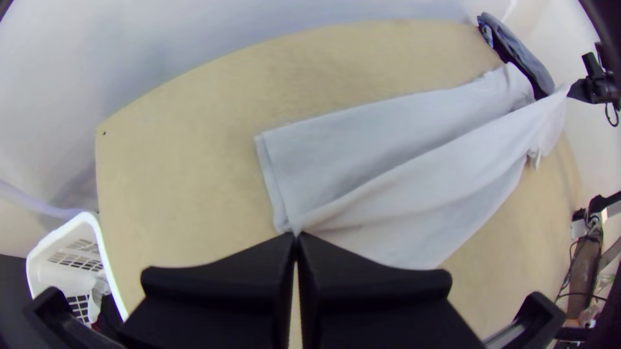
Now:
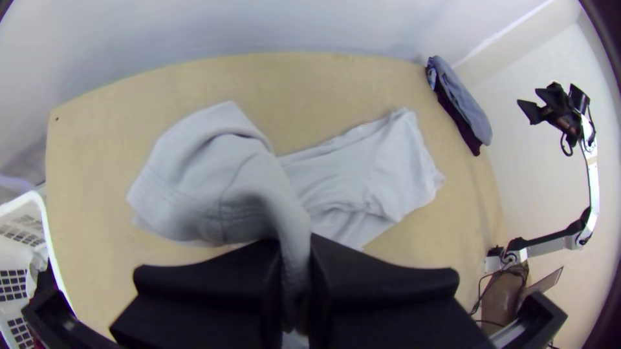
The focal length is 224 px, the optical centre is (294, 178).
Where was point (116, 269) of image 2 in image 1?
hidden
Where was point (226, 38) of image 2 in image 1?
[275, 24]
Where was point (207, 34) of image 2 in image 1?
[255, 22]
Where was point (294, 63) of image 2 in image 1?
[357, 34]
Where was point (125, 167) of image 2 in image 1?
[189, 169]
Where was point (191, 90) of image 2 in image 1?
[253, 75]
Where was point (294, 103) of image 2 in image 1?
[372, 73]
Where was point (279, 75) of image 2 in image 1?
[346, 47]
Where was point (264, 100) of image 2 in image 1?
[338, 73]
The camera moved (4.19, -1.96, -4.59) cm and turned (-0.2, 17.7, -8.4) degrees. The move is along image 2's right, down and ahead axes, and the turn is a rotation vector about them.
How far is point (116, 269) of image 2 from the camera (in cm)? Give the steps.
Match in image 1: hidden, so can't triangulate
Estimated depth ≈ 20.2 cm
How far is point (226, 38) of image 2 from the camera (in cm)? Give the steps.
Match in image 1: (275, 24)
Lens distortion: too large to triangulate
Estimated depth ≈ 36.9 cm
